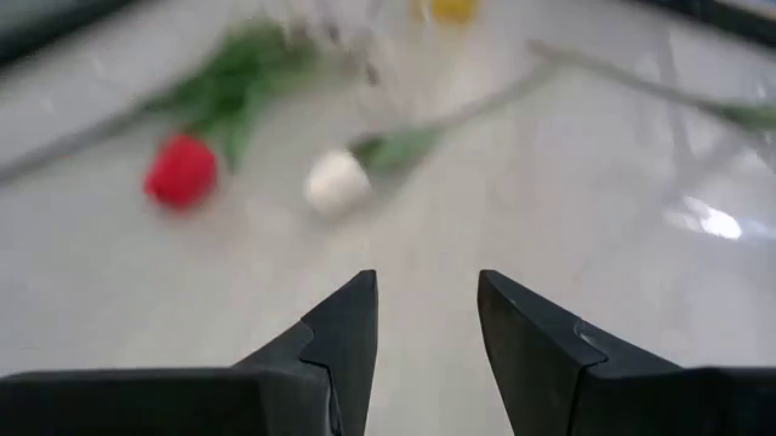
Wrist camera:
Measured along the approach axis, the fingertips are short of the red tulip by 136 mm.
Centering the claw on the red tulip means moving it 137 mm to the left and 4 mm up.
